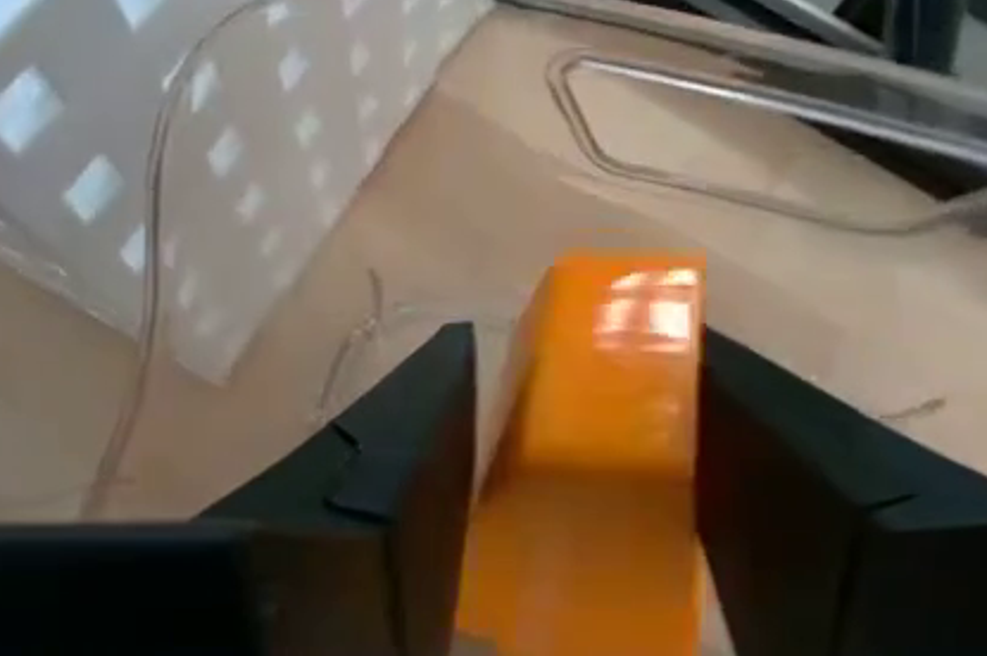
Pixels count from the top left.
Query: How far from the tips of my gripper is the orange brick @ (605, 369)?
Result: 20 millimetres
